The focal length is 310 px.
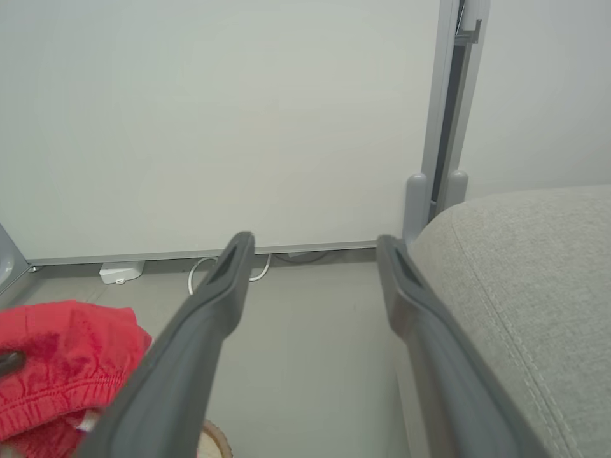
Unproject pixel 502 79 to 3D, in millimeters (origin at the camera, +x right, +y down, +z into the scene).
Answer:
(334, -255, 504)

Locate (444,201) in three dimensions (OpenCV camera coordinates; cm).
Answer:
(28.9, -5.8, 63.6)

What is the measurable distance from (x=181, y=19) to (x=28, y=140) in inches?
15.39

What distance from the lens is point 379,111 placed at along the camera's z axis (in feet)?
1.782

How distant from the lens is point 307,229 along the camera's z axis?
69.1cm

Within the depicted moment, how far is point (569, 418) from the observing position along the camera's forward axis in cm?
14.6

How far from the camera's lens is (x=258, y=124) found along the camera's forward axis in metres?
0.564

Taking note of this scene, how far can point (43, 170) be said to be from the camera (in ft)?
2.064

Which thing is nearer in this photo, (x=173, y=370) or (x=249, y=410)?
(x=173, y=370)

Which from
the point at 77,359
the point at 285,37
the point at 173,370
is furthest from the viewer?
the point at 285,37

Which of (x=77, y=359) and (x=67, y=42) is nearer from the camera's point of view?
(x=77, y=359)

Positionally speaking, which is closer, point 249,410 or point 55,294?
point 249,410

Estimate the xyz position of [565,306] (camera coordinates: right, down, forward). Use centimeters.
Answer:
(16.6, 5.0, 18.9)

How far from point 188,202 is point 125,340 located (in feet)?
1.613

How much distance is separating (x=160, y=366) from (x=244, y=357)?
56.6 cm

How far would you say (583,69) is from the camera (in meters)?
0.484

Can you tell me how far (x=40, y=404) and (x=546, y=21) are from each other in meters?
0.726

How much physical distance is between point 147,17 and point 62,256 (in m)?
0.590

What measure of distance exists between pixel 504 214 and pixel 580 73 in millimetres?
424

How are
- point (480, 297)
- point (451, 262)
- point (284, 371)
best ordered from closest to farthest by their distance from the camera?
point (480, 297) < point (451, 262) < point (284, 371)

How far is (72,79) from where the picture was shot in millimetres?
531

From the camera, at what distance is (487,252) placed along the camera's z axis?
25.6 centimetres

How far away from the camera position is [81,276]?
2.691ft
